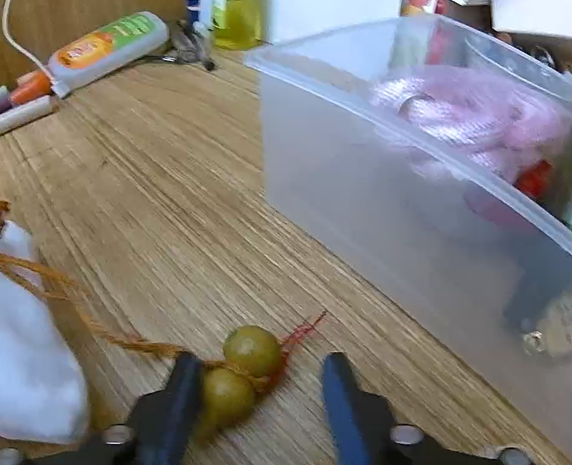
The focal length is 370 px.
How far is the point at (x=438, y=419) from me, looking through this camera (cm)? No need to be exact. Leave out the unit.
11
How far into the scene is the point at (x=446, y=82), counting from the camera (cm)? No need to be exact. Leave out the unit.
15
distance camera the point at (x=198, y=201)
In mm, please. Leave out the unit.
179
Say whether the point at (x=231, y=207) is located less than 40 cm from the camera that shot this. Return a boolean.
true
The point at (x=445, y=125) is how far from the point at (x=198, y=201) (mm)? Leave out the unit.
117
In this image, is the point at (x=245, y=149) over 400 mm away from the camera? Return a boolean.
false
